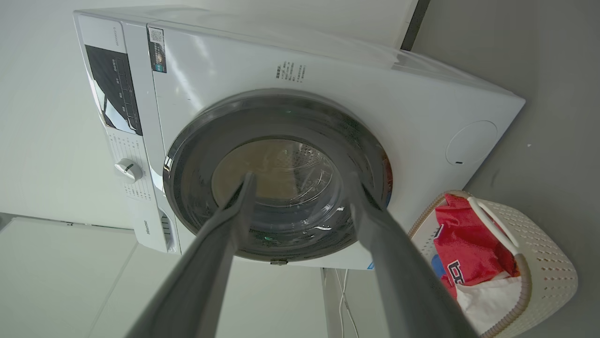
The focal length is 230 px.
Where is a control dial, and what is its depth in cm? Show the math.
Pixel: (130, 170)
Endpoints: (121, 160), (136, 180)
Size in the image = sqrt((136 - 121)^2 + (180 - 160)^2) = 25 px
Actual size: about 5.2 cm
Distance from the camera = focal length * actual size / size in the image = 230 * 5.2 / 25 = 47.8 cm
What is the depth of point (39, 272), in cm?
126.7
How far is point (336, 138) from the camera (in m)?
0.420
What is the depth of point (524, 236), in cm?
35.6
